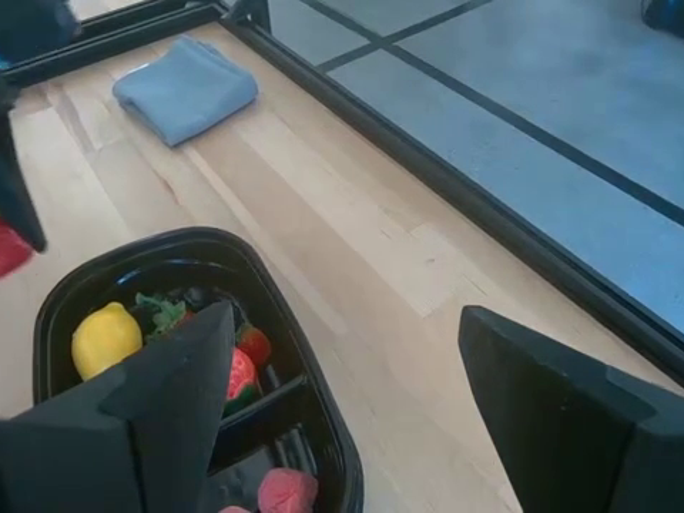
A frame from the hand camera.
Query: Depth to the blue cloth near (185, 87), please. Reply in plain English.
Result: Along the camera's viewing axis, the blue cloth near (185, 87) is 50.0 centimetres out.
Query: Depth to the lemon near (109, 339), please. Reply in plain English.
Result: Along the camera's viewing axis, the lemon near (109, 339) is 28.8 centimetres out.
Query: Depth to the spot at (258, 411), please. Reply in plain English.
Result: Along the camera's viewing axis, the spot at (258, 411) is 26.9 centimetres out.
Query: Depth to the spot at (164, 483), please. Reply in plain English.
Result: Along the camera's viewing axis, the spot at (164, 483) is 6.7 centimetres out.
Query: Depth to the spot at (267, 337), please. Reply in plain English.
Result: Along the camera's viewing axis, the spot at (267, 337) is 32.1 centimetres out.
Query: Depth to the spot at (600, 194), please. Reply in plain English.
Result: Along the camera's viewing axis, the spot at (600, 194) is 163.4 centimetres out.
